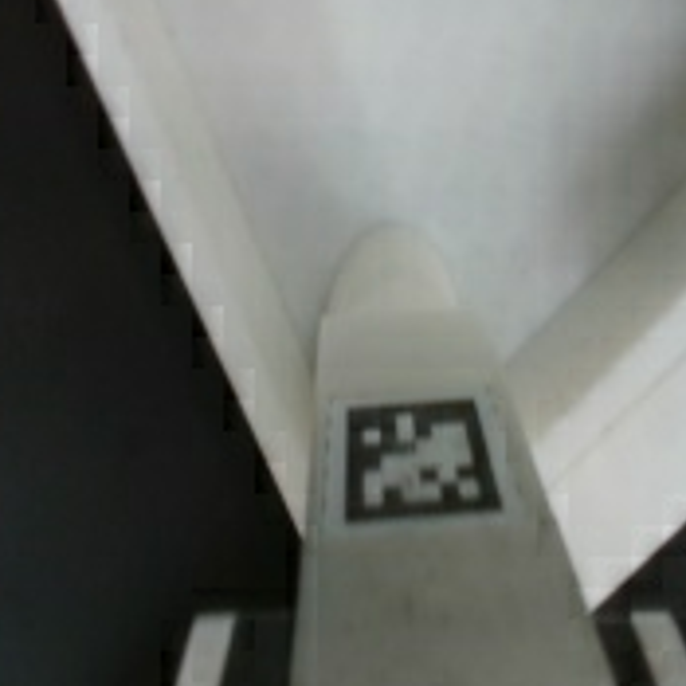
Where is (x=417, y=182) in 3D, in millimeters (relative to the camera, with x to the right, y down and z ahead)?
(18, -21, 145)

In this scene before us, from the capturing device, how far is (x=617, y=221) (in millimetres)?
145

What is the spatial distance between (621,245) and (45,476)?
147mm

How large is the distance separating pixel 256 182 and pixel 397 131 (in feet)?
0.110

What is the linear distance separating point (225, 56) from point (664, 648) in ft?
0.357

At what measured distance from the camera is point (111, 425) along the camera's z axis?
0.523 ft

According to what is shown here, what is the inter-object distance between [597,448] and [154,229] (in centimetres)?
10.4

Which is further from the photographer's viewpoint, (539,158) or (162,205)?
(539,158)

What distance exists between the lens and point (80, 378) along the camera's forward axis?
15.7 centimetres

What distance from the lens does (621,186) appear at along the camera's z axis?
144 mm

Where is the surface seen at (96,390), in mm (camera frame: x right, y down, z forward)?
(-61, 6, 158)

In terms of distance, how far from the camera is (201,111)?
14.3 cm

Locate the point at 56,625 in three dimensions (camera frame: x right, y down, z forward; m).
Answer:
(-0.076, 0.042, 0.172)

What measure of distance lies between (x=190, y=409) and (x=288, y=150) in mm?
45

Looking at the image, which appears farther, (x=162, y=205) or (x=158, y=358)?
(x=158, y=358)

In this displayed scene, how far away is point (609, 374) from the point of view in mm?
126

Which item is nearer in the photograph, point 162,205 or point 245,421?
point 162,205

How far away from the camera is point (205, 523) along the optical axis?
16.4 cm

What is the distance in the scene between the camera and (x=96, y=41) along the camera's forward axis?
115mm

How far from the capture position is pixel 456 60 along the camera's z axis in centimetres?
13.9
